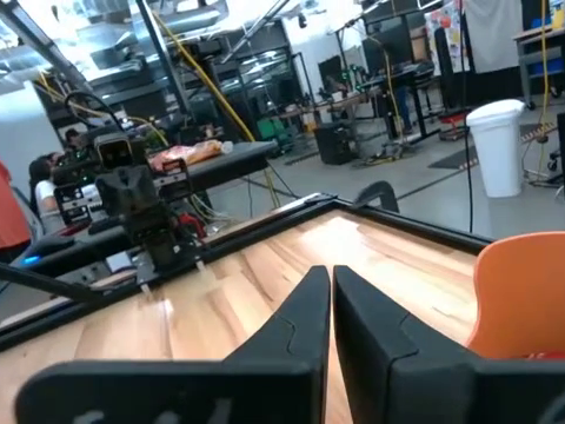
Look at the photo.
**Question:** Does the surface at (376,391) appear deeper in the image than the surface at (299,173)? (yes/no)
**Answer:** no

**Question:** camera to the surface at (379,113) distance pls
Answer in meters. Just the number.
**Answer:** 4.14

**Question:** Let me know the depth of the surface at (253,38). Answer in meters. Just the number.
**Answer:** 4.87

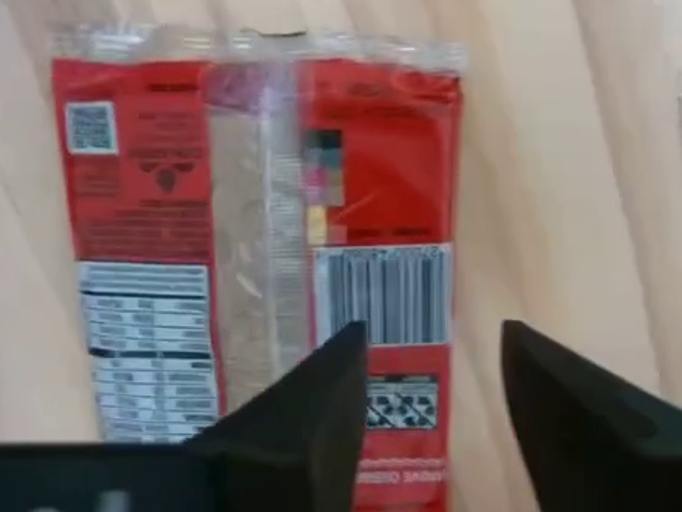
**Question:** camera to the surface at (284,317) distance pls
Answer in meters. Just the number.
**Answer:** 0.14

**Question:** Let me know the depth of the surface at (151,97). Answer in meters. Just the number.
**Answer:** 0.14

